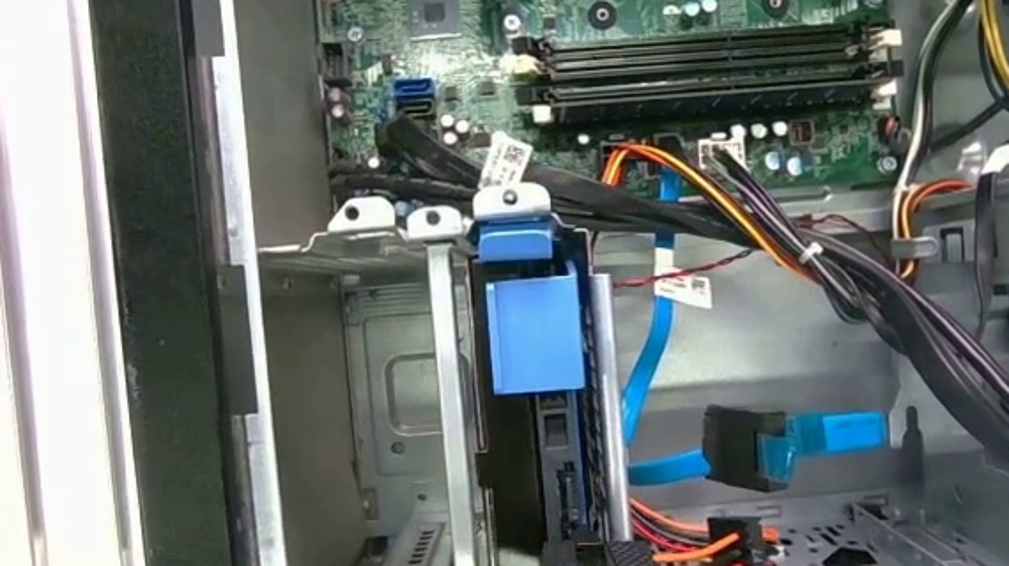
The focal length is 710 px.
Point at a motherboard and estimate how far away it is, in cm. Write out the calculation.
Location: (572, 13)
Endpoints: (319, 30), (891, 30)
Apparent size = 891 - 319 = 572 px
Physical size ≈ 23.9 cm
Distance = focal length · physical size / apparent size = 710 · 23.9 / 572 = 29.7 cm
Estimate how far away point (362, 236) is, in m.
0.168
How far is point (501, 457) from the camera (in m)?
0.166
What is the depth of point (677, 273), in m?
0.251
